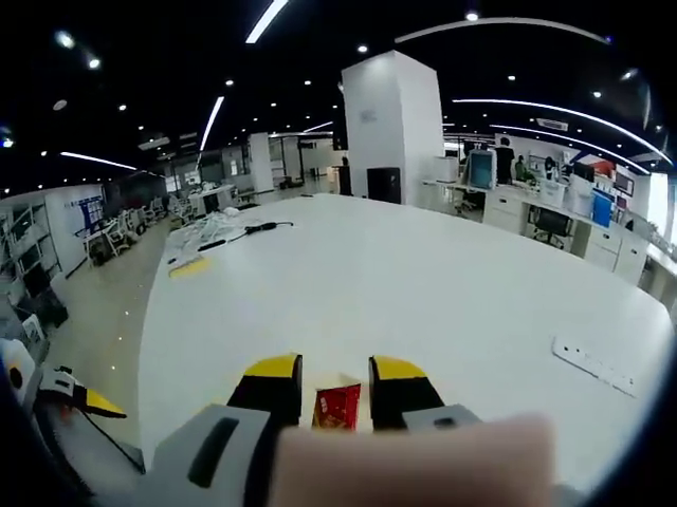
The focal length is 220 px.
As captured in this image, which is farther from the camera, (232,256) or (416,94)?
(416,94)

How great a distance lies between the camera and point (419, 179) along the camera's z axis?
8.588ft

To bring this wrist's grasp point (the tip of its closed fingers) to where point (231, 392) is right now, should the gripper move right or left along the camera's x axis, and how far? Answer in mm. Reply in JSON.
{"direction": "left", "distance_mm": 153}

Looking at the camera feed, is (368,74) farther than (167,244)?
Yes

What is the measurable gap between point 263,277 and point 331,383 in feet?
1.193

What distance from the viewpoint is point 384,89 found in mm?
2162

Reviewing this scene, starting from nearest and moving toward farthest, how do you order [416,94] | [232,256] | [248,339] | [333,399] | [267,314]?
1. [333,399]
2. [248,339]
3. [267,314]
4. [232,256]
5. [416,94]

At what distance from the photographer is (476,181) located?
185.9 cm

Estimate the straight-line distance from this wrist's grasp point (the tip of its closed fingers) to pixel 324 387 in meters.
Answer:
0.136

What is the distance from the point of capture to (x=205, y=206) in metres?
4.450

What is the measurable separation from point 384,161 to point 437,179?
75.5 cm

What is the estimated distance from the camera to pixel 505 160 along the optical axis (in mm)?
2987

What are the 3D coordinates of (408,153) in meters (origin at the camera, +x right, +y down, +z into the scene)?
(0.883, -1.272, 2.399)

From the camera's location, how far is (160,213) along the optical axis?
5182mm

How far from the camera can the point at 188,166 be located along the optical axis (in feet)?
17.185

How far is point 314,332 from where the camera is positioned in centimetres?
34.9

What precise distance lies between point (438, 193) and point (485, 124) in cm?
418.4

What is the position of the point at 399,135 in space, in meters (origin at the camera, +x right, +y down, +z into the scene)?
(0.762, -1.481, 2.326)

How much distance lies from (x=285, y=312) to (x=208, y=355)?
0.164m

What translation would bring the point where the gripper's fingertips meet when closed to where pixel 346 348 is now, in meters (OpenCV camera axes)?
(0.004, 0.078, 0.185)

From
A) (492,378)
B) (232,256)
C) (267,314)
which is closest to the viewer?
(492,378)

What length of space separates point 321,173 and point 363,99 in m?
3.101

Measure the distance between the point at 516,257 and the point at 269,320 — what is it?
68.7 centimetres

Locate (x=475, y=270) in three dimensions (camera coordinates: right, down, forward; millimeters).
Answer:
(343, 31, 473)

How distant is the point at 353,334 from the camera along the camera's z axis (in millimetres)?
339

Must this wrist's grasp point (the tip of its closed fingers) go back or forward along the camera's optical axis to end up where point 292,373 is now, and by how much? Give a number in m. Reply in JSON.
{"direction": "back", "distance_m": 0.044}

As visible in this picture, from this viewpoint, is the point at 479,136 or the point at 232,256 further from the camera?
the point at 479,136
